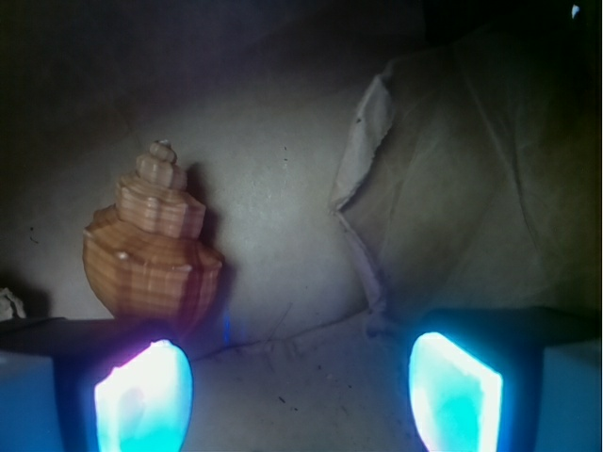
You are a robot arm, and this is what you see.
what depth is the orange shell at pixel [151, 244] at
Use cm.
7.0cm
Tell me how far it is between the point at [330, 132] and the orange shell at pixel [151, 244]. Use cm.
5.9cm
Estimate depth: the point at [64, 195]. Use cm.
8.9cm
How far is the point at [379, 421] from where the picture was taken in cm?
9.0cm
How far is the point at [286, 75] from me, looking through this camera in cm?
9.1cm
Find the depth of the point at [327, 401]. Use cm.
9.0cm
